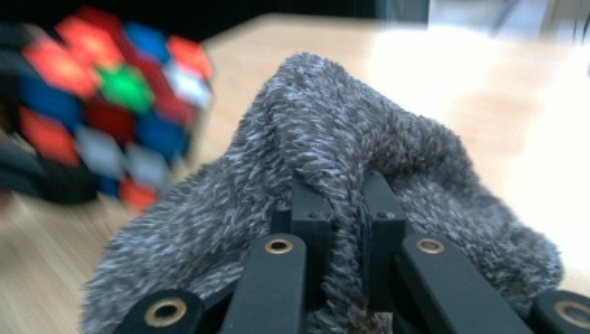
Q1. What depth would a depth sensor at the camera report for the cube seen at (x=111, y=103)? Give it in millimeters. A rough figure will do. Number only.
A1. 130

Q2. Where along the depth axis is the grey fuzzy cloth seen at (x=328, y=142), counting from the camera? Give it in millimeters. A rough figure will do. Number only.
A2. 94

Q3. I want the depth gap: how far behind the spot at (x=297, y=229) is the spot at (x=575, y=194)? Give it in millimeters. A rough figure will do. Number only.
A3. 129

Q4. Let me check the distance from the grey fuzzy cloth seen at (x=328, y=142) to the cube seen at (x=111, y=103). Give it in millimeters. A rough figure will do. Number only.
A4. 88

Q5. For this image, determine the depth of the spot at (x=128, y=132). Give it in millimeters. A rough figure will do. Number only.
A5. 138

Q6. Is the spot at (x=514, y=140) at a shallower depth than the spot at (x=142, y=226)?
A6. no

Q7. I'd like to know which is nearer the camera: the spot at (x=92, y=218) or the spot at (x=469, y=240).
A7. spot at (x=469, y=240)

